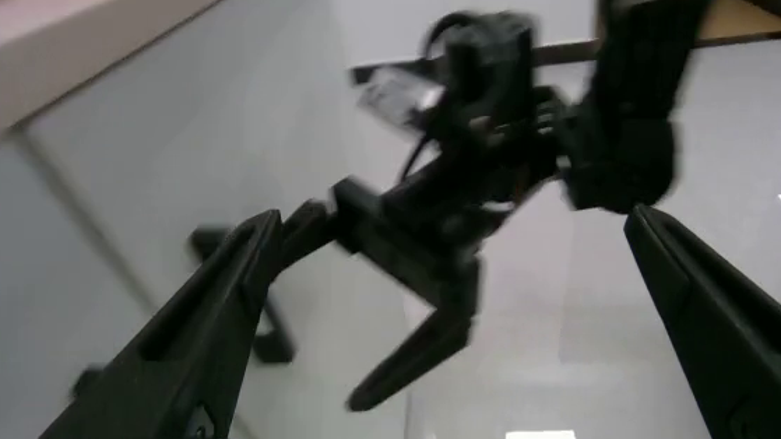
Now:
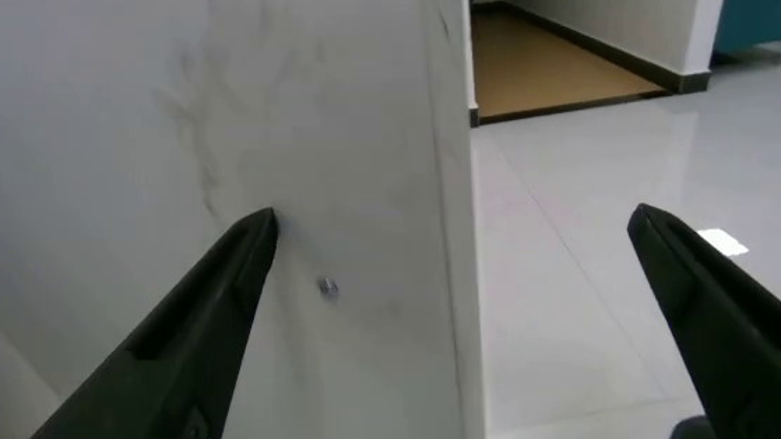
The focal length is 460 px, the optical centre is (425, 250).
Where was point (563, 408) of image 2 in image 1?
hidden
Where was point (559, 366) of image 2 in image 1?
hidden
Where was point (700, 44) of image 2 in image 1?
out of view
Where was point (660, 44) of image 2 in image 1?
out of view
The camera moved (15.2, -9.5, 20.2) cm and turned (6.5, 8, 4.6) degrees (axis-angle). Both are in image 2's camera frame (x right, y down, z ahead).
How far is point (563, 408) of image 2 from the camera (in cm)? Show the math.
In image 1: hidden, so can't triangulate
Depth: about 79.5 cm
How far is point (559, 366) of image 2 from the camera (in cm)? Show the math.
In image 1: hidden, so can't triangulate
Depth: about 86.4 cm
